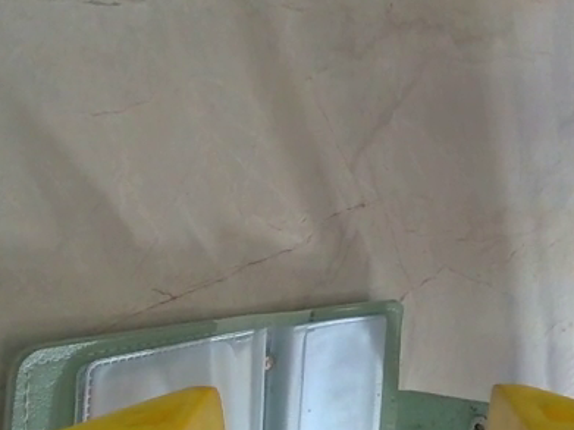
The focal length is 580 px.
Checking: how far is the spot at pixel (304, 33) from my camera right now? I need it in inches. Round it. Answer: approximately 8 in
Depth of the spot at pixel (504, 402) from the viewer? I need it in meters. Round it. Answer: approximately 0.08 m
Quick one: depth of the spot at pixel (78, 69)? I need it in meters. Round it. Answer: approximately 0.14 m
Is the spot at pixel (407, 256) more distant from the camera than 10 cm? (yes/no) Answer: yes
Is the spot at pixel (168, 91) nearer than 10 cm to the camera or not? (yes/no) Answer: no
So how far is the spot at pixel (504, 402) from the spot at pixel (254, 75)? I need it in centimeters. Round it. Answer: approximately 13 cm
